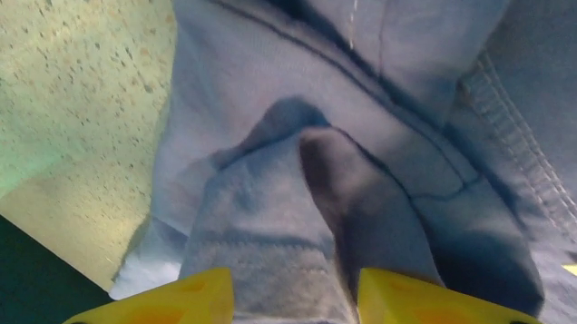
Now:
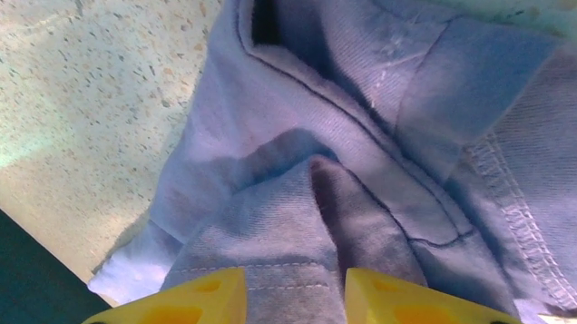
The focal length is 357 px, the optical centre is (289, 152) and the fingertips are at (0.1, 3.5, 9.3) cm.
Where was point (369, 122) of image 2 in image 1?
[350, 65]
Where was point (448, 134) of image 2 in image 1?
[438, 66]
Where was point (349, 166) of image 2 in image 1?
[338, 123]
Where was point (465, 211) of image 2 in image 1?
[469, 157]
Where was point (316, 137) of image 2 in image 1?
[301, 99]
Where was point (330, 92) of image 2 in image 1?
[301, 32]
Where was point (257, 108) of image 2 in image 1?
[233, 72]
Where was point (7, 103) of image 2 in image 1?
[2, 114]
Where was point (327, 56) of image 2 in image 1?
out of view
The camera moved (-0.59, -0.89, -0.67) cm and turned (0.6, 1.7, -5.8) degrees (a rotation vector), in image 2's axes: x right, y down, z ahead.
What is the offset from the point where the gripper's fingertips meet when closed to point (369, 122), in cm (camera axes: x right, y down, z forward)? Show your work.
Same point in image 1: (350, 65)
Lens distortion: small
With the camera's turn undone = (350, 65) rotated by (-0.6, -1.7, 5.8) degrees = (347, 75)
Shift in y = 75 − 122 = -47 px
Pixels from centre = 75 − 152 = -77 px
Depth = (focal length × move down − pixels from centre × move ahead) / shift = (357 × (-0.89) − (-77) × (-0.67)) / (-47) = (-317.73 − 51.59) / (-47) = -369.32 / (-47) = 7.9 cm
Right of the camera = (x − centre x) × depth / focal length = (369 − 289) × 7.9 / 357 = 1.8 cm
Down from the camera = (y − centre y) × depth / focal length = (122 − 152) × 7.9 / 357 = -0.7 cm
Offset = (right, down, depth) − fingertips = (1.8, -0.7, 7.9) − (0.1, 3.5, 9.3) = (1.7, -4.2, -1.4) cm
Between the fingers? no
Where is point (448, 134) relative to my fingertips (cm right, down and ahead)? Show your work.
Same point in image 1: (438, 66)
Lens distortion: small
With the camera's turn undone = (438, 66) rotated by (-0.6, -1.7, 5.8) degrees = (433, 86)
Shift in y = 86 − 134 = -48 px
Pixels from centre = 86 − 152 = -66 px
Depth = (focal length × move down − pixels from centre × move ahead) / shift = (357 × (-0.89) − (-66) × (-0.67)) / (-48) = (-317.73 − 44.22) / (-48) = -361.95 / (-48) = 7.5 cm
Right of the camera = (x − centre x) × depth / focal length = (448 − 289) × 7.5 / 357 = 3.3 cm
Down from the camera = (y − centre y) × depth / focal length = (134 − 152) × 7.5 / 357 = -0.4 cm
Offset = (right, down, depth) − fingertips = (3.3, -0.4, 7.5) − (0.1, 3.5, 9.3) = (3.2, -3.9, -1.8) cm
Between the fingers? no
